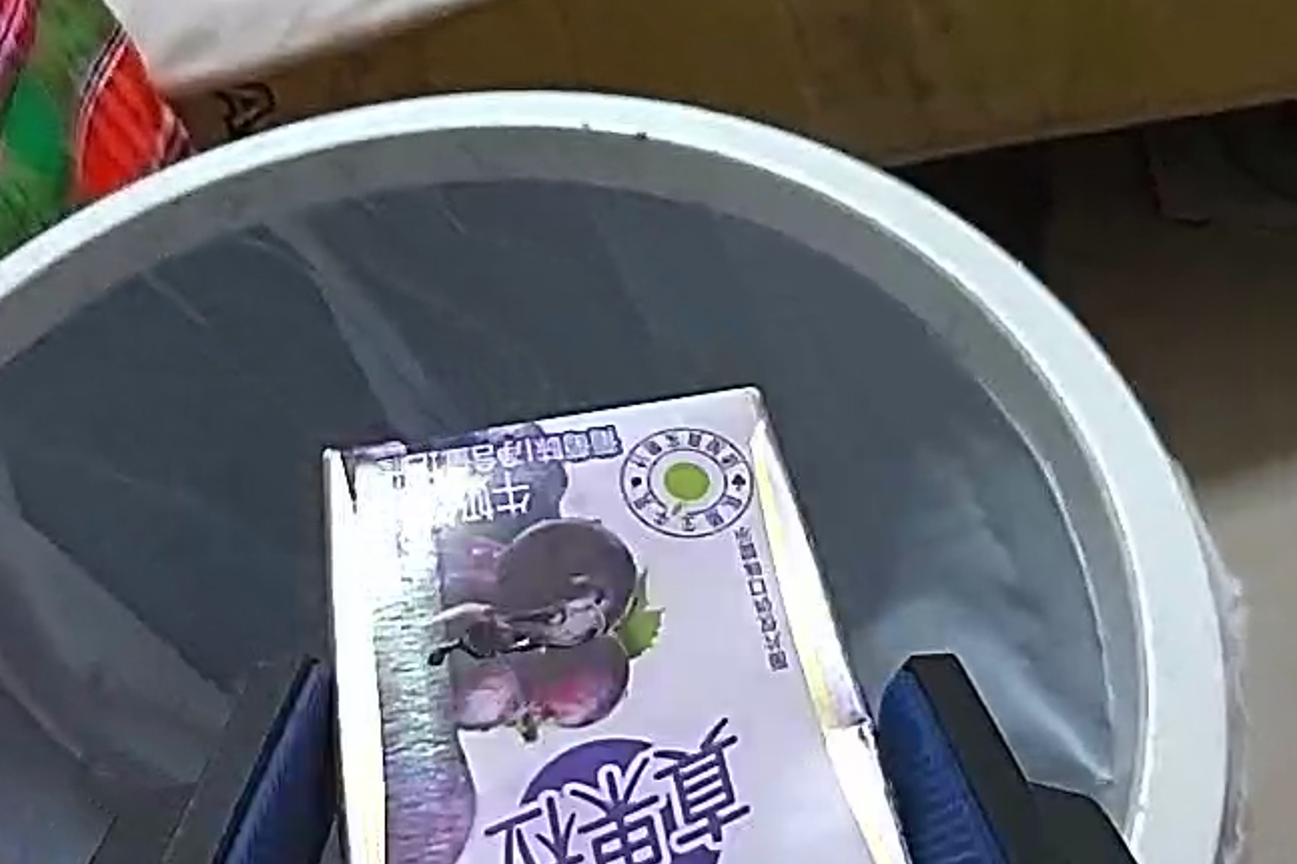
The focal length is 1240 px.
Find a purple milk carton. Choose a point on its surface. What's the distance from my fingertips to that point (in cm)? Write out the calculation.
Where the fingertips would meet: pixel (605, 722), depth ≈ 12.9 cm
Purple milk carton: pixel (608, 736), depth ≈ 10.9 cm
Ahead = object depth - fingertip depth = 10.9 - 12.9 = -2.0 cm
Right of the fingertips ≈ 0.0 cm
Down from the fingertips ≈ -0.4 cm
Total distance = √(ahead² + right² + down²) = √((-2.0)² + 0.0² + (-0.4)²) = 2.0 cm
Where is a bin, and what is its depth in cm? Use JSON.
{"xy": [1109, 436], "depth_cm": 16.7}
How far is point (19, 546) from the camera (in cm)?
23.1
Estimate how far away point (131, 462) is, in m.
0.254
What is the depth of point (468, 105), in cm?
24.4
